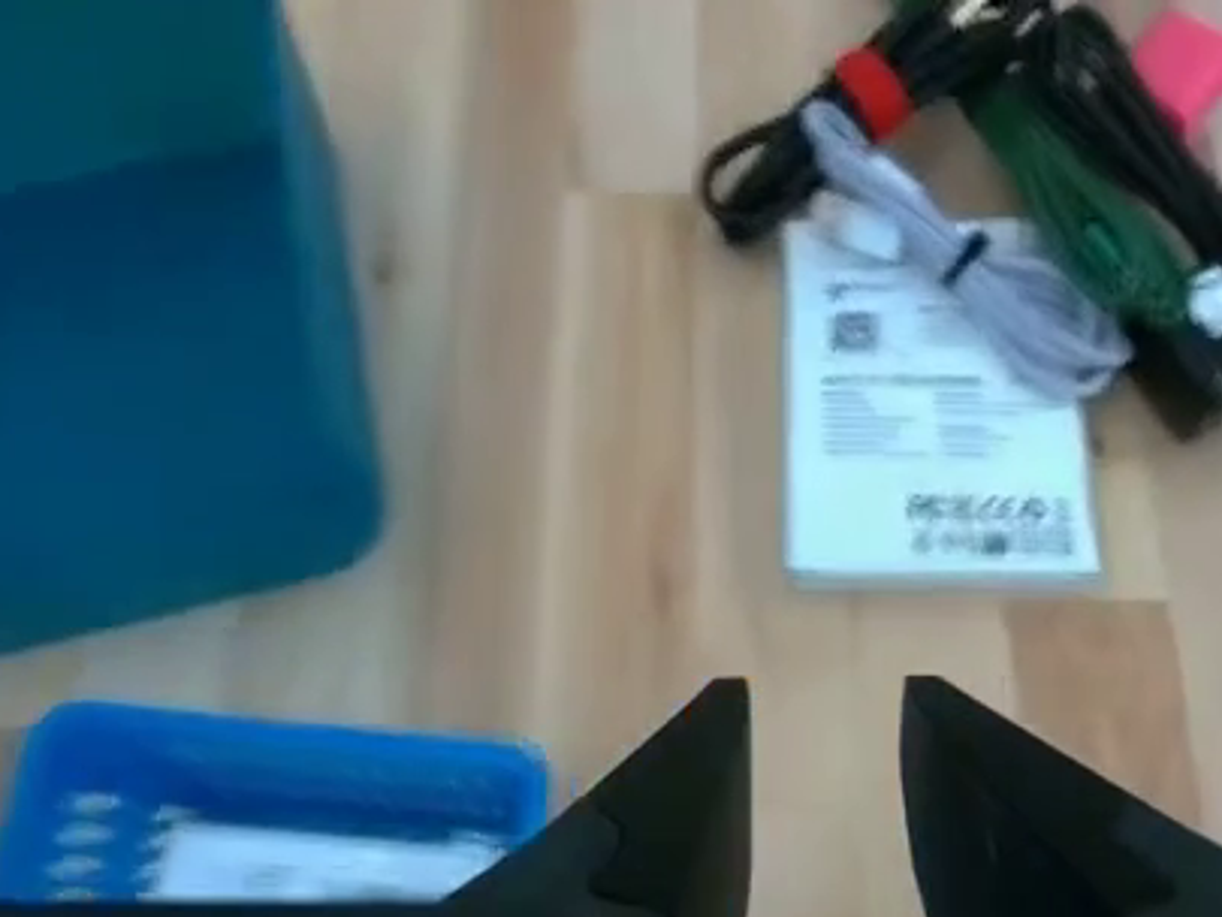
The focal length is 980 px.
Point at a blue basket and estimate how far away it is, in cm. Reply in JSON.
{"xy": [131, 770], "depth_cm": 22.3}
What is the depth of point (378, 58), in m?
0.35
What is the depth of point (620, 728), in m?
0.27
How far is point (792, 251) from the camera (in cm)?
30.1
